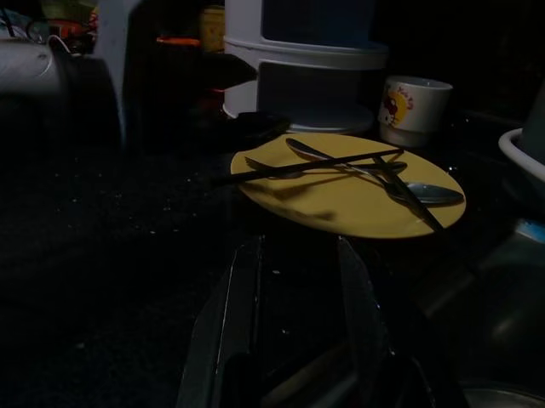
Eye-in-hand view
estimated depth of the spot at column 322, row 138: 421 millimetres
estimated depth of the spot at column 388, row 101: 454 millimetres
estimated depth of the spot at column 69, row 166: 343 millimetres
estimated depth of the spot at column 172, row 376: 161 millimetres
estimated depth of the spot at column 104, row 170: 343 millimetres
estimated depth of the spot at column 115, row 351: 170 millimetres
